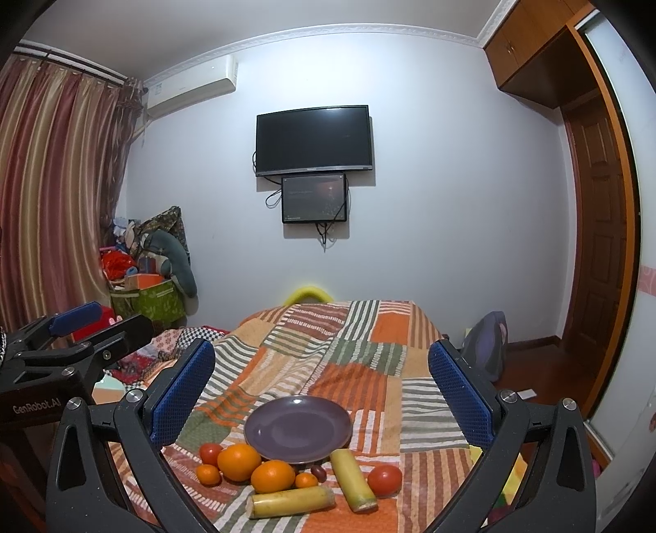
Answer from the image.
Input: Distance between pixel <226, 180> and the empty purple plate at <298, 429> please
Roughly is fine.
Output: 1.6 m
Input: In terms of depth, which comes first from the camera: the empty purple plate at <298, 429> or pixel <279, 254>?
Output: The empty purple plate at <298, 429>
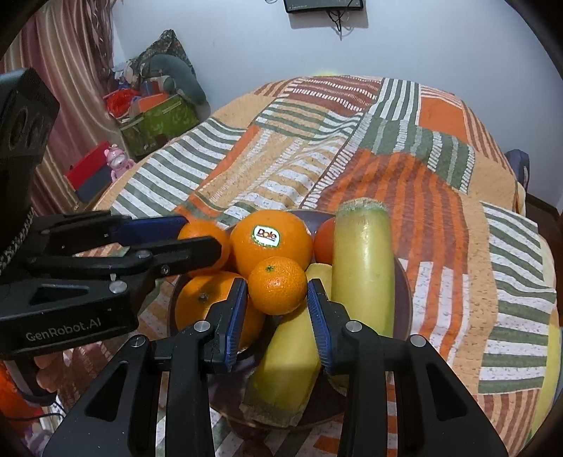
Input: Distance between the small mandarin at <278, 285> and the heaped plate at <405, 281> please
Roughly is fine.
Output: 0.1 m
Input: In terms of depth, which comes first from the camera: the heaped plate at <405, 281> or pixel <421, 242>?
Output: The heaped plate at <405, 281>
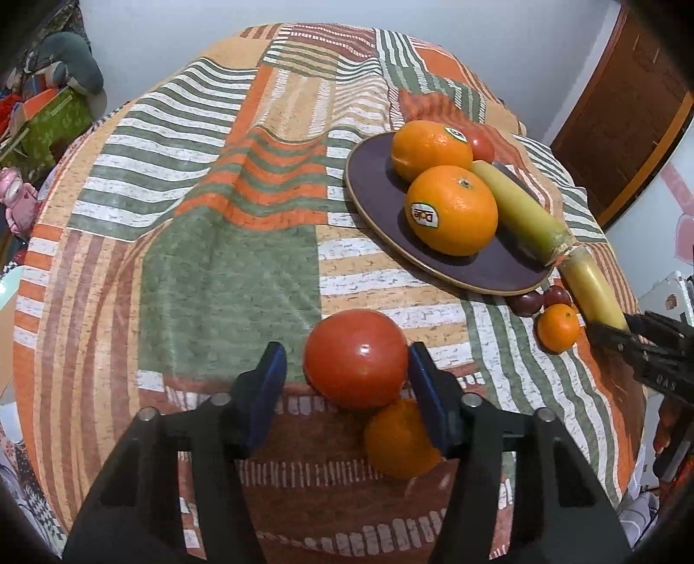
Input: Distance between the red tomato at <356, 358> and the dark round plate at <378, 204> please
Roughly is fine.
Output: 0.1 m
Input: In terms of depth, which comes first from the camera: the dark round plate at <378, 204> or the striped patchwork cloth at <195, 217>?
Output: The striped patchwork cloth
